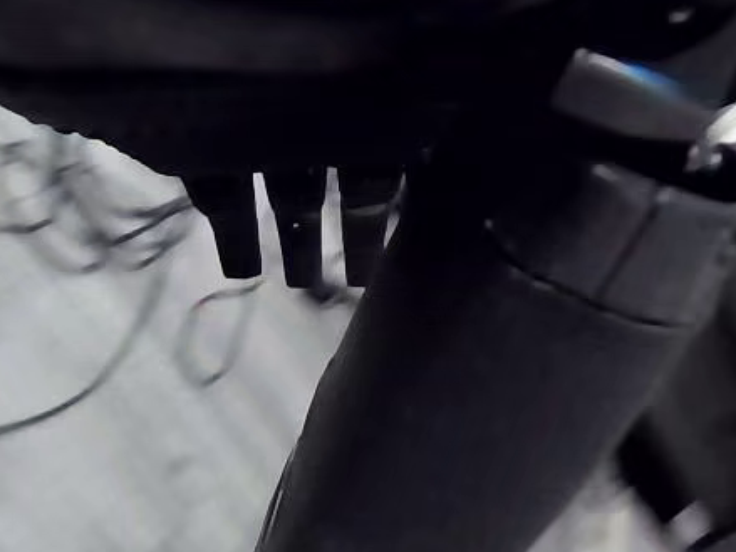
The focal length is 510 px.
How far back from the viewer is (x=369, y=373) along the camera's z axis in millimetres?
72

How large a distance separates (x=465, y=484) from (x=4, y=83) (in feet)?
0.252

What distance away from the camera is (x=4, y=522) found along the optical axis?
1.808ft

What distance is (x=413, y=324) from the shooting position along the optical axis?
0.218 ft

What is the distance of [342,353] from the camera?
3.23 inches

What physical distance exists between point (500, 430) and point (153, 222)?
33.65 inches

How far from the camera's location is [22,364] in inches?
24.24

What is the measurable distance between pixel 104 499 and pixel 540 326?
2.442 ft

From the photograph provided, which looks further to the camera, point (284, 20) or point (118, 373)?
point (118, 373)

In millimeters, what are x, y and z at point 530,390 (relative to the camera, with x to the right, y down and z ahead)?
(20, 14, 64)

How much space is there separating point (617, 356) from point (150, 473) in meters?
0.772

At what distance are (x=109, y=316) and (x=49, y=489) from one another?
239 mm

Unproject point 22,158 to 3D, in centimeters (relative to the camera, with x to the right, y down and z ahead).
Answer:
(-48.7, -16.5, 69.4)

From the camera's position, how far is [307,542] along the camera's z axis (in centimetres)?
8.4

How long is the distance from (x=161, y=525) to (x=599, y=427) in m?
0.775

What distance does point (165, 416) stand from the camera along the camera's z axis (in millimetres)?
741

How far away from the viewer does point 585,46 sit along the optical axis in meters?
0.052

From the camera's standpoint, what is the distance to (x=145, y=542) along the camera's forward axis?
0.663 m

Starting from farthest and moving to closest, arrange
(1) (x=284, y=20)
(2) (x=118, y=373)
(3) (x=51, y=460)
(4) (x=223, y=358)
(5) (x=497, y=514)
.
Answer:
(4) (x=223, y=358)
(2) (x=118, y=373)
(3) (x=51, y=460)
(5) (x=497, y=514)
(1) (x=284, y=20)

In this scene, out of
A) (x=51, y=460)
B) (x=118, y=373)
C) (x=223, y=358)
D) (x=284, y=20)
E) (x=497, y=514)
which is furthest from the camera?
(x=223, y=358)

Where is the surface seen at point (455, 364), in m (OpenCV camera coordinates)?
(0.011, 0.012, 0.065)
